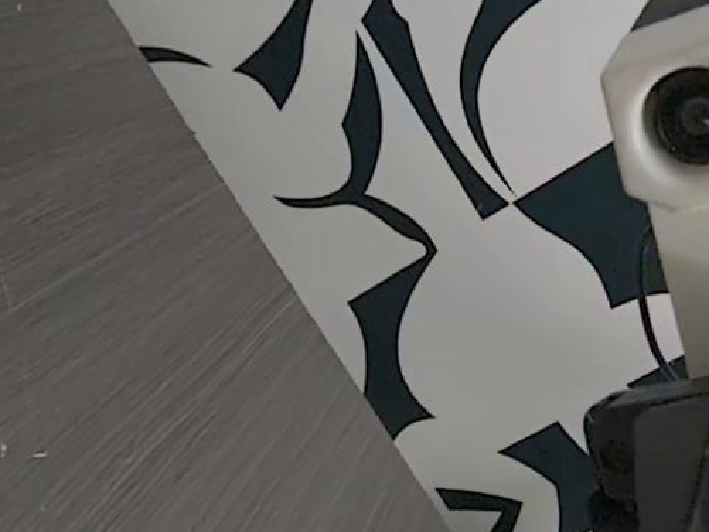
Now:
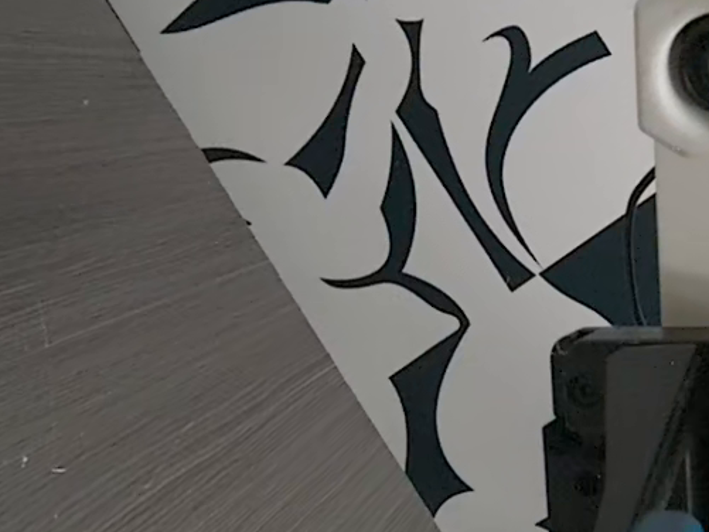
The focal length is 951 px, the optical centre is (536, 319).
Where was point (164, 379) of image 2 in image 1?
[135, 335]
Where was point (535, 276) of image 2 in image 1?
[509, 205]
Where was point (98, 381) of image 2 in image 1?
[68, 345]
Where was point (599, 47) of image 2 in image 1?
out of view
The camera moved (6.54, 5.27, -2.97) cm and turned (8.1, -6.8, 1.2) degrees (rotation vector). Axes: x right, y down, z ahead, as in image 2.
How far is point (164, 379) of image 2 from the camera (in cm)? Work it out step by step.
Same point in image 1: (135, 335)
Lens distortion: small
With the camera's turn undone = (135, 335) rotated by (-8.1, 6.8, -1.2) degrees = (260, 474)
Shift in x = 260 - 164 = 96 px
Pixels from centre = 260 - 536 = -276 px
Depth = (focal length * move right - pixels from centre * move ahead) / shift = (951 * 6.54 - (-276) * (-2.97)) / 96 = (6219.54 - 819.72) / 96 = 5399.82 / 96 = 56.2 cm
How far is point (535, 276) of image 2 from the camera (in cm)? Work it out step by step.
Same point in image 1: (509, 205)
Lens distortion: small, but non-square pixels can throw off triangulation
Depth by eye ~ 75.7 cm
